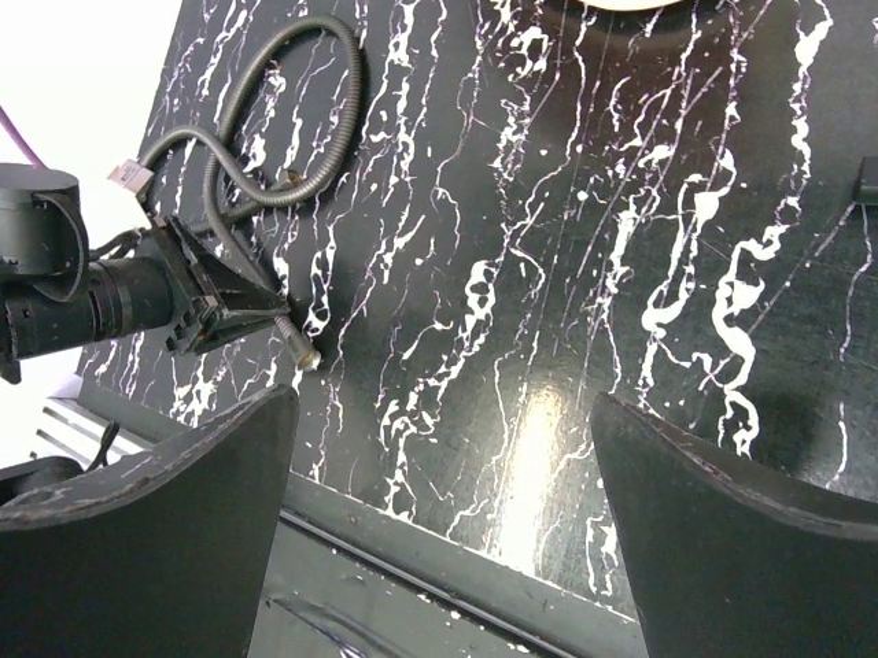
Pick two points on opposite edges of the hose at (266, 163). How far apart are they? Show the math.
Physical span: about 21.7 cm
Endpoints: (207, 219), (361, 75)
Apparent span = sqrt((361 - 207)^2 + (219 - 75)^2) = 211 px
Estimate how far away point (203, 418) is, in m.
0.530
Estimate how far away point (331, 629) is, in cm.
41.1
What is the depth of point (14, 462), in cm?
67.7
